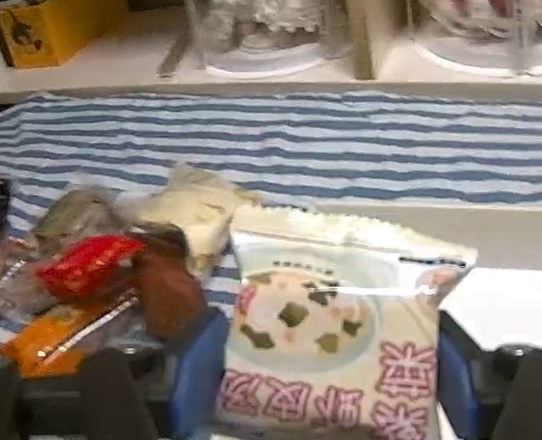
* **lens-to-surface at (426, 172) distance:** 47 centimeters
* **lens-to-surface at (272, 173) distance:** 50 centimeters
* **lens-to-surface at (454, 213) distance:** 37 centimeters
* **lens-to-surface at (433, 47) distance:** 58 centimeters
* **lens-to-surface at (50, 184) distance:** 55 centimeters
* **lens-to-surface at (126, 254) distance:** 39 centimeters
* **the surface at (433, 47) distance from the surface at (272, 173):** 22 centimeters
